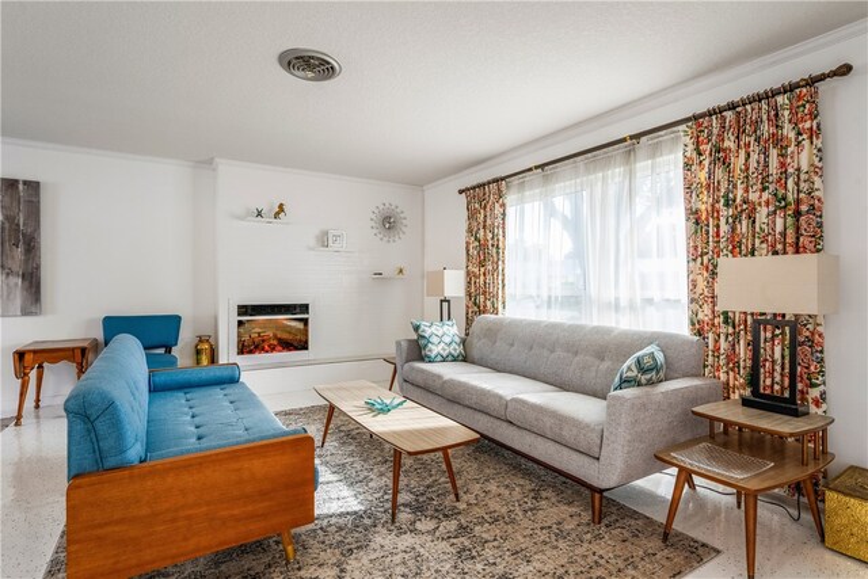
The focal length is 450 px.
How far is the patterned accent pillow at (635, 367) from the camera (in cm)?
253.3
